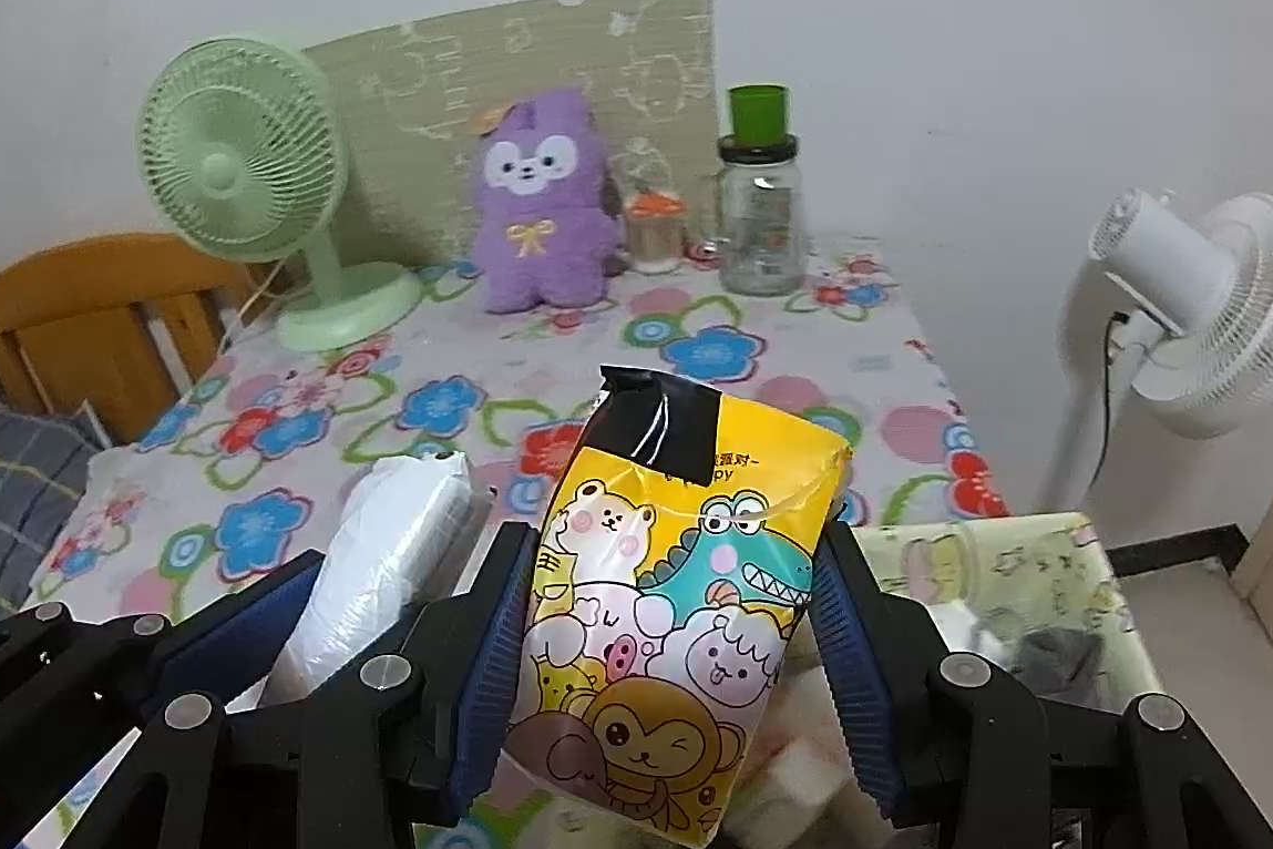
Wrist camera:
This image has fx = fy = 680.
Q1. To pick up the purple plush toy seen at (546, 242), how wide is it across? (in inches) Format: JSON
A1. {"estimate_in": 4.9}

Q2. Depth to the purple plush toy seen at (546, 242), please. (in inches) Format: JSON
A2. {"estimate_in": 24.3}

